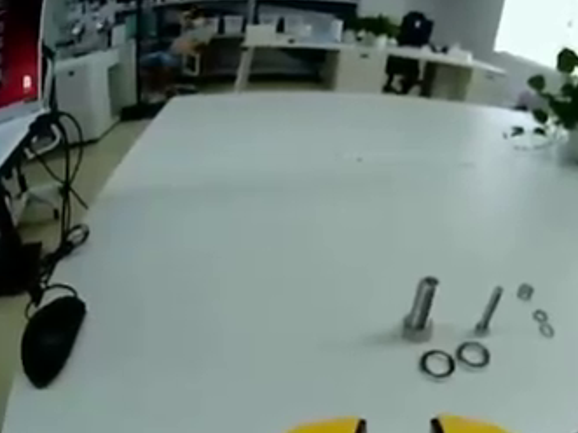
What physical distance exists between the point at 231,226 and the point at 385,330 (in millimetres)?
262

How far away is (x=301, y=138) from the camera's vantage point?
807mm

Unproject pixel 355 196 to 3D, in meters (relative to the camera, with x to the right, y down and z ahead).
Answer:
(0.105, -0.032, 0.583)

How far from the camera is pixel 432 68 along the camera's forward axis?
333.9 cm

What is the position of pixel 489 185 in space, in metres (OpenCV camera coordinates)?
(0.381, -0.066, 0.636)

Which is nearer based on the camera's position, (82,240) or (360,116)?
(82,240)

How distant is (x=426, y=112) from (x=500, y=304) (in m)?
0.848

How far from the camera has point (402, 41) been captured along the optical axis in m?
3.447

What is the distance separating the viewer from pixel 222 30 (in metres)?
4.725

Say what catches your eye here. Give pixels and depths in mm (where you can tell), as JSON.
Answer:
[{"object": "short threaded stud", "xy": [419, 306], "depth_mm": 320}, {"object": "mouse", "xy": [51, 332]}, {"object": "thinner bolt", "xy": [488, 311], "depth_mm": 317}, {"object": "white table", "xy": [264, 231], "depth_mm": 501}]

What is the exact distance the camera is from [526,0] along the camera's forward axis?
315.8 cm

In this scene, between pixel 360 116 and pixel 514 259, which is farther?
pixel 360 116

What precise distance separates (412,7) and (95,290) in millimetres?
5708

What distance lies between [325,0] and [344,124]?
468.5 cm

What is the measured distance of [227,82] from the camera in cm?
463.5

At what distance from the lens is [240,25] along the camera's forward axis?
470.2 cm

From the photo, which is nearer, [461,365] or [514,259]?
[461,365]

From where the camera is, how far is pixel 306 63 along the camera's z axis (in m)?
4.827
